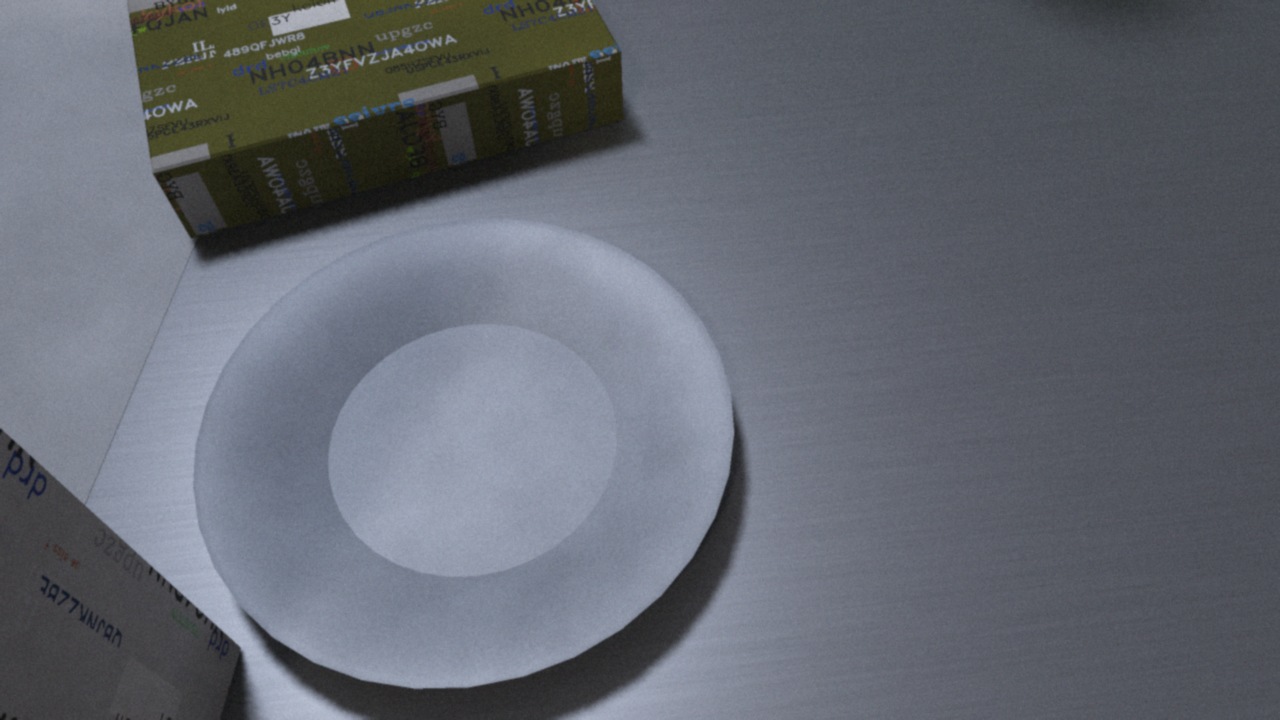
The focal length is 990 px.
Tell me how far into the scene the plate @ (x=463, y=453) sits, measured from the camera. Tell me briefly.
I'd estimate 27.9cm.
Given point (x=416, y=302) and point (x=453, y=681), return the one closer to the camera. Tell me briefly.
Point (x=453, y=681), by the look of it.
Which would the camera see as farther away: point (x=134, y=97) or point (x=187, y=584)? Tell me briefly.
Point (x=134, y=97) is the more distant one.
Checking: how far is point (x=324, y=421) from my camera right now? Tell me briefly.
28.4cm, roughly.
